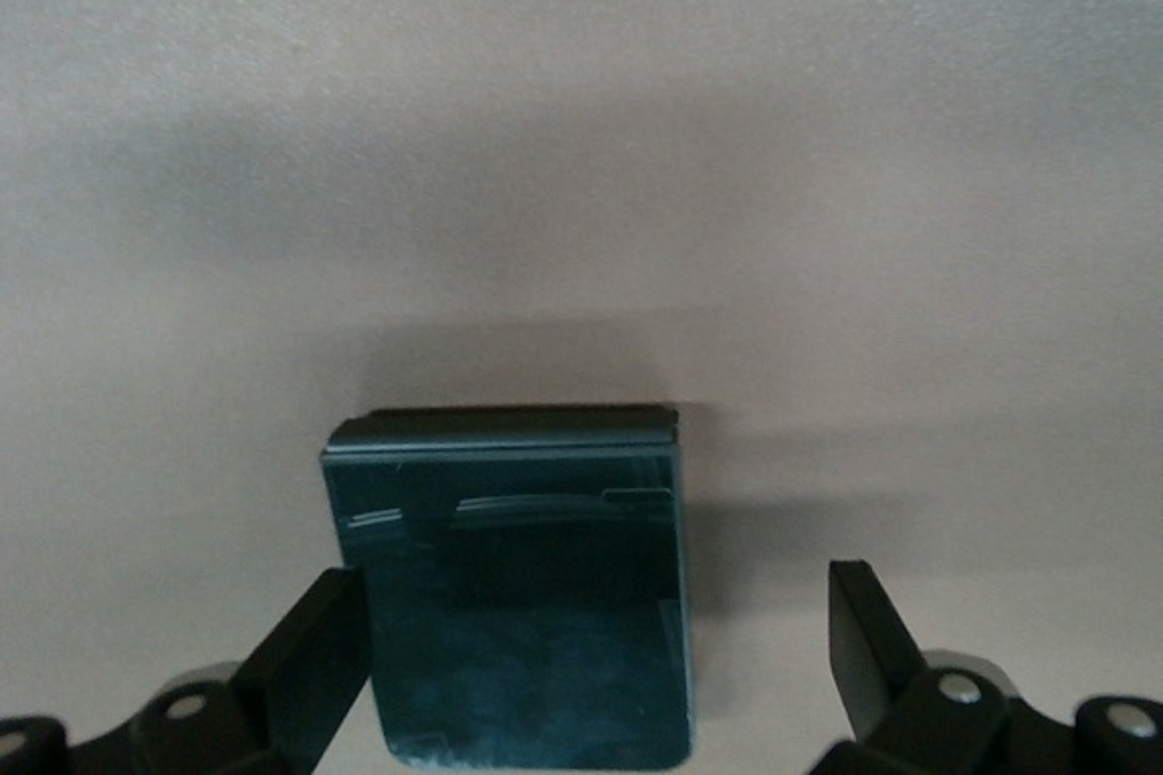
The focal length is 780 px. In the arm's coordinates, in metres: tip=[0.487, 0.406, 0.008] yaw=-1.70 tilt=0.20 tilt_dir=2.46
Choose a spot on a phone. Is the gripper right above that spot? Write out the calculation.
Phone: pixel (515, 604)
Spot straight below the gripper: (599, 578)
Offset right in the image ~ -0.014 m
Offset up in the image ~ 0.003 m
Image right, in the arm's axes = (cos(yaw), sin(yaw)) = (cos(-1.70), sin(-1.70)) = (-0.129, -0.992)
Image up, in the arm's axes = (-sin(yaw), cos(yaw)) = (0.992, -0.129)
Move = offset right * image right + offset up * image up = -0.014 * (-0.129, -0.992) + 0.003 * (0.992, -0.129) = (0.005, 0.014) m
New position = tip + move = (0.487, 0.406) + (0.005, 0.014) = (0.492, 0.420) m
Distance to move = sqrt(0.005**2 + 0.014**2) = 0.015 m
Lined up (within 0.02 m)? 0.015 < 0.02, so yes
